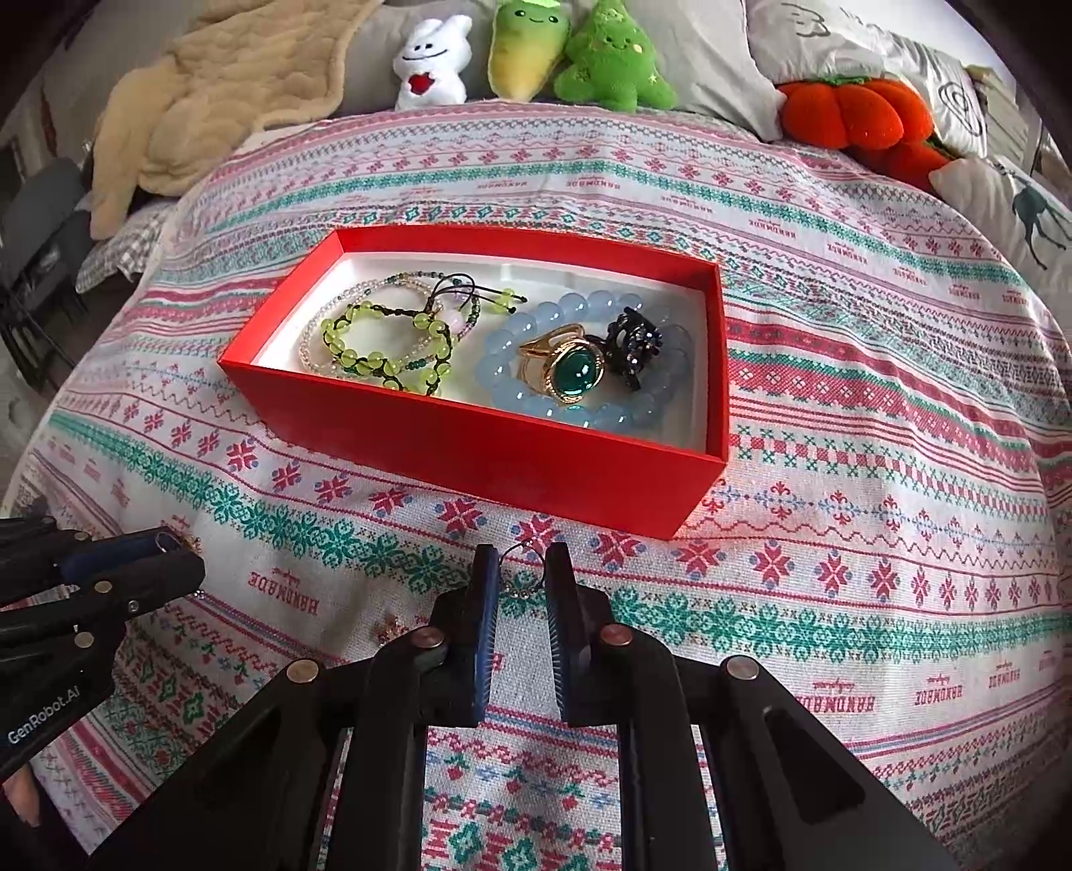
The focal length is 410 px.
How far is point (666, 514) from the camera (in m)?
0.122
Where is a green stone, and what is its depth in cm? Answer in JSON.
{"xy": [575, 373], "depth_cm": 12.6}
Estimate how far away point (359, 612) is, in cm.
12.7
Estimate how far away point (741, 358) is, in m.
0.182
